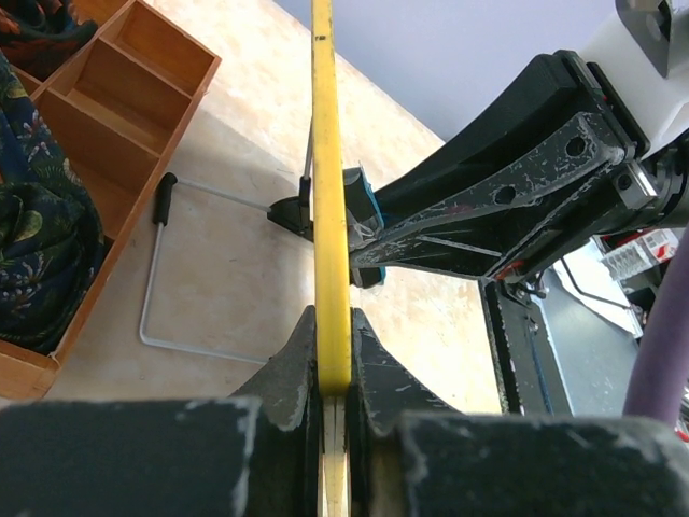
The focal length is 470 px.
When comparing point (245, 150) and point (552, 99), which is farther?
point (245, 150)

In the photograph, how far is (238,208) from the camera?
0.437 meters

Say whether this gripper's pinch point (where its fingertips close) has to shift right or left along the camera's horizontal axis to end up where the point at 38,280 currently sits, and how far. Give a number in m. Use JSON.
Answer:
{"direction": "left", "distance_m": 0.153}

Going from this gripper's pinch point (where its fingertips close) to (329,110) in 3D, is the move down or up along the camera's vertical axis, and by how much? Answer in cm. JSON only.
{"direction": "up", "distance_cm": 5.5}

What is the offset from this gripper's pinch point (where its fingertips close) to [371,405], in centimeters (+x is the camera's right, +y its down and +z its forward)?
(0.7, 0.4, -7.5)

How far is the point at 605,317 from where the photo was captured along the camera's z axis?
96.1 centimetres

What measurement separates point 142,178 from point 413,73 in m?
0.643

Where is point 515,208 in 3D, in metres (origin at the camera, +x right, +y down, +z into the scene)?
(0.076, -0.022, 0.209)

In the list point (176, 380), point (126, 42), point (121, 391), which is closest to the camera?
point (121, 391)

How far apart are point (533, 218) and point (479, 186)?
29 millimetres

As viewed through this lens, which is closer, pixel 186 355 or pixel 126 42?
pixel 186 355

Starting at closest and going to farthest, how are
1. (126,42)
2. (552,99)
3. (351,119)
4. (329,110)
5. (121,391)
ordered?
(329,110) < (552,99) < (121,391) < (126,42) < (351,119)

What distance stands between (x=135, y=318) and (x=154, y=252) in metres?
0.058

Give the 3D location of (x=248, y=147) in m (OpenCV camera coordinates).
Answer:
(-0.104, -0.120, 0.499)

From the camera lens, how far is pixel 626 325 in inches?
40.16

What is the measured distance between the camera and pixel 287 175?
520mm

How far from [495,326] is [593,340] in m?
0.324

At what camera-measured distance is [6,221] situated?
0.748 feet

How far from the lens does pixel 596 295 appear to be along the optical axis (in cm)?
97.8

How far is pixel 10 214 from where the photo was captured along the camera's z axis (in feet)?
0.750

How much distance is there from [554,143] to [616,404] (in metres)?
0.745

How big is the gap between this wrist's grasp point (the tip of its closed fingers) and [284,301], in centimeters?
26.9

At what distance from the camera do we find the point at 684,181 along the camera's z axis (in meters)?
0.227

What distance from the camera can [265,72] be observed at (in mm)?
612

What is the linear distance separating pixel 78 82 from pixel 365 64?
57.2cm

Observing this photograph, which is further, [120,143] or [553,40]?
[553,40]

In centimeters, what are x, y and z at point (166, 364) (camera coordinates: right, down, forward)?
(-12.0, 7.1, 31.0)
